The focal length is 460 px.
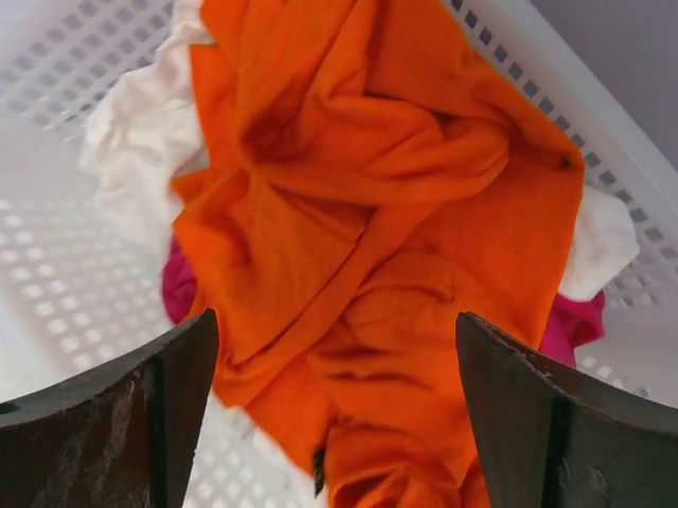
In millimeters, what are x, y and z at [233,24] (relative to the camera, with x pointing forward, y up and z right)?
(226, 113, -52)

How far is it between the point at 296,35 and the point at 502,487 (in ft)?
0.58

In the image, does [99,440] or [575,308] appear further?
[575,308]

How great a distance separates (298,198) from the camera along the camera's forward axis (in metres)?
0.20

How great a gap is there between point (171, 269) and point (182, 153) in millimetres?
68

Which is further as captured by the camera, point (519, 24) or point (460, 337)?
point (519, 24)

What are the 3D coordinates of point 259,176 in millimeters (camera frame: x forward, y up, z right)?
(192, 32, -33)

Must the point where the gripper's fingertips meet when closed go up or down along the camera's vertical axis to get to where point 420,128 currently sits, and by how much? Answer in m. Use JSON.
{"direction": "up", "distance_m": 0.072}

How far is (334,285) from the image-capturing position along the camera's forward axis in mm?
194

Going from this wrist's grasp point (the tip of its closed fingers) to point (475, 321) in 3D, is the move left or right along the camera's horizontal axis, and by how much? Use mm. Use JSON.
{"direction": "right", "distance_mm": 40}

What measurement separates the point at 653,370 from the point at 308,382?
16.6cm

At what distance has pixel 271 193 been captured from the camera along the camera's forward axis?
0.20 m

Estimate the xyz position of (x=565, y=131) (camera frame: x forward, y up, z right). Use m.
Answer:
(0.199, 0.054, 0.099)

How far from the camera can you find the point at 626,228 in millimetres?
189

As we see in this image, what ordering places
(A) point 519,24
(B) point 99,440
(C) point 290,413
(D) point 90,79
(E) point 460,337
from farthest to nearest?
(D) point 90,79
(C) point 290,413
(A) point 519,24
(E) point 460,337
(B) point 99,440

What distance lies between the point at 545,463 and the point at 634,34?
282 mm

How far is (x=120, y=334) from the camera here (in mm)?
235

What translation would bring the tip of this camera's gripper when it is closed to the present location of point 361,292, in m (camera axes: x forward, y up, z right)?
(0.047, 0.005, 0.011)

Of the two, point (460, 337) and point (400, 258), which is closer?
point (460, 337)

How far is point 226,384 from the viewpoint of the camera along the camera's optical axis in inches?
8.74

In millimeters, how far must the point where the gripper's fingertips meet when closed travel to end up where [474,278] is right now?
80

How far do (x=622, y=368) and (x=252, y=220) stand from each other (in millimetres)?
200

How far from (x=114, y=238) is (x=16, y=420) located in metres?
0.23

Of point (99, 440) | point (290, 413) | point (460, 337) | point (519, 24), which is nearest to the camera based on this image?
point (99, 440)

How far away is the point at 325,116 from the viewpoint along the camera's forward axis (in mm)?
184

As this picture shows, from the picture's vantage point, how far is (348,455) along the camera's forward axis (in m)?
0.21

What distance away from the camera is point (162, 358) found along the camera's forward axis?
4.02 inches
